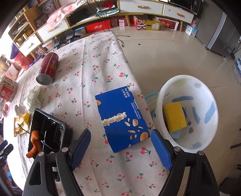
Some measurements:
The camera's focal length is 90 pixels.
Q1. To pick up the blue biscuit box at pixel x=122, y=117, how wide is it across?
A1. 5.7 centimetres

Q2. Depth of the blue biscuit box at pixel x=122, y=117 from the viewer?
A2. 13.2 centimetres

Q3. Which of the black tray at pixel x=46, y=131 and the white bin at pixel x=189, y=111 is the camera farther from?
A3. the white bin

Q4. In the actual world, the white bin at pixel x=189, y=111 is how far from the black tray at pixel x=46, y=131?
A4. 41.7 centimetres

